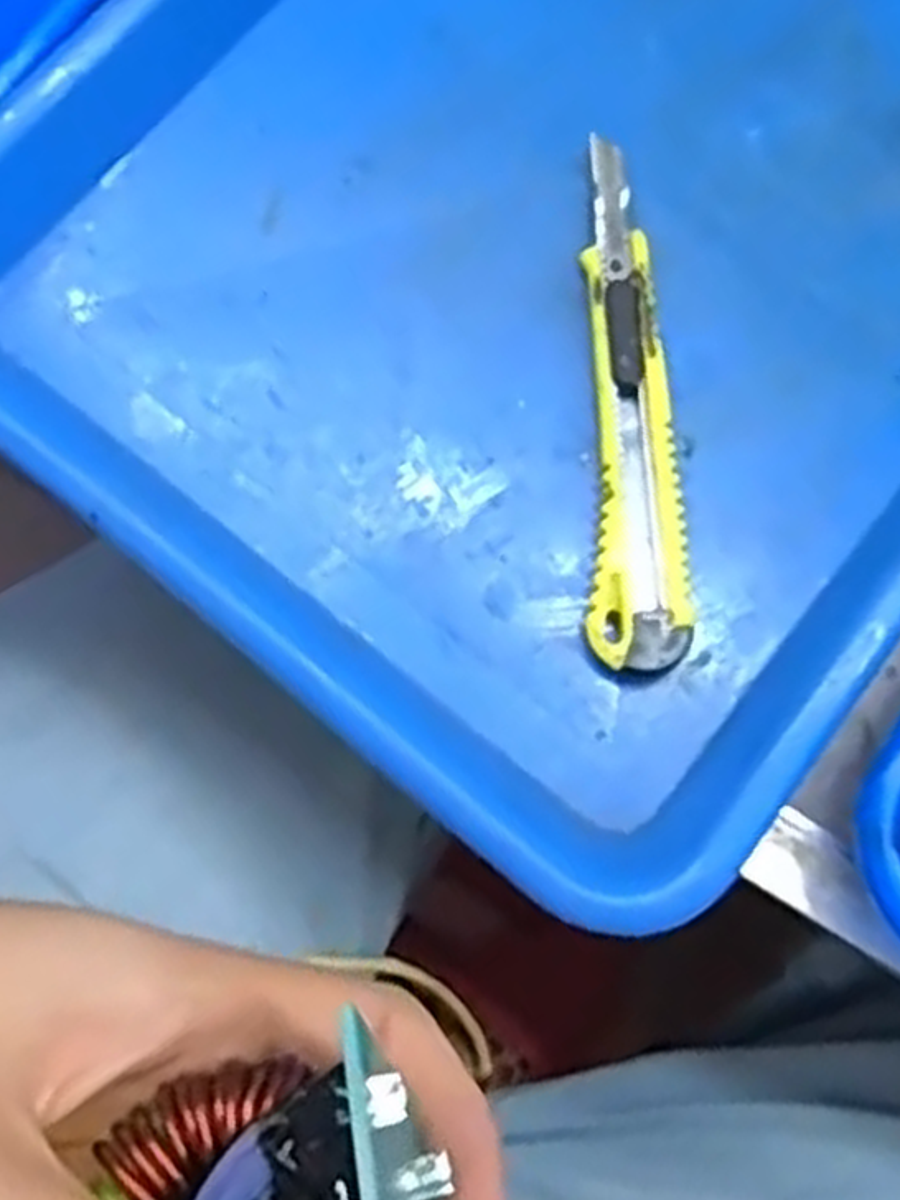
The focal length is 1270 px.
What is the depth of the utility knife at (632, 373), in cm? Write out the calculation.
Opposite edges: (622, 156), (625, 679)
Real span parallel to the image plane ≈ 13.2 cm
Apparent span = √((625 - 622)² + (679 - 156)²) = 523 px
Distance = focal length · real span / apparent span = 1270 · 13.2 / 523 = 32.1 cm
